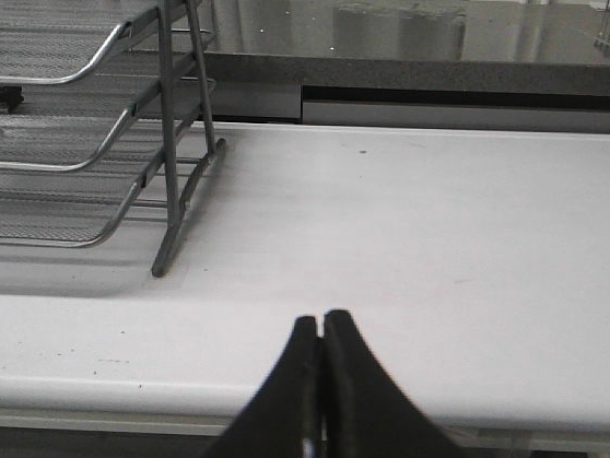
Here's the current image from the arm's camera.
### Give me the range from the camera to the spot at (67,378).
34.6 centimeters

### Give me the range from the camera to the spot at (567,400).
32.6 centimeters

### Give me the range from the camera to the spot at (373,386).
8.4 centimeters

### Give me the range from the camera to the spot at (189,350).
36.4 centimeters

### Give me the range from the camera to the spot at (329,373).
9.1 centimeters

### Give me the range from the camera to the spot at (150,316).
39.3 centimeters

